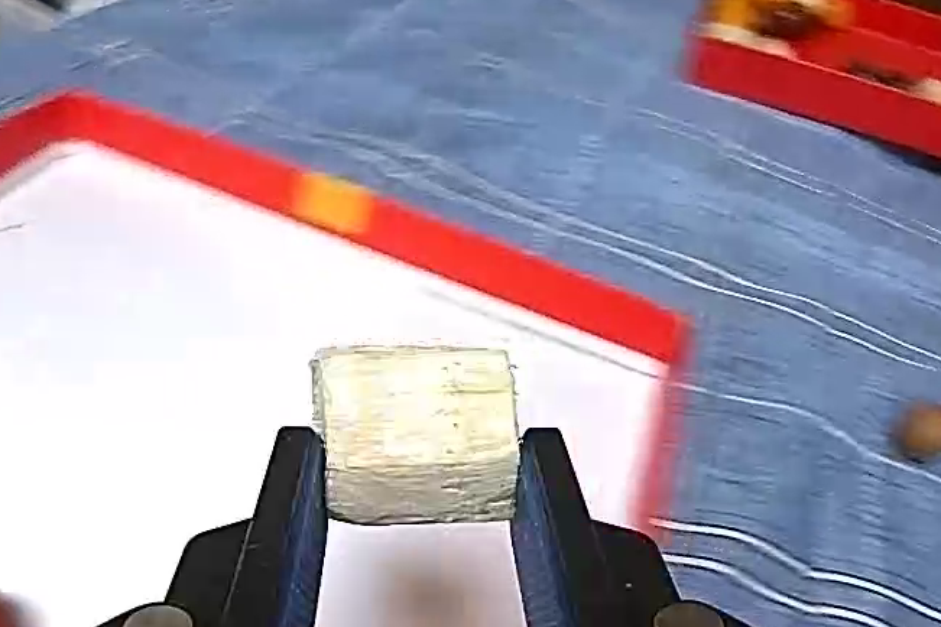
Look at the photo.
[request] depth check: moving the red-rimmed tray at (107,132) to the pale block at (418,435), does it go closer to the camera or farther from it?
[reply] closer
[request] Is the pale block at (418,435) found to the left or right of the red-rimmed tray at (107,132) in this wrist-cam image?
[reply] right
[request] In screen terms, is the red-rimmed tray at (107,132) up or down from the pale block at (418,435)?
[reply] up
[request] Is the pale block at (418,435) broader than 12 millimetres? Write 1 for yes and 0 for no.
[reply] 1
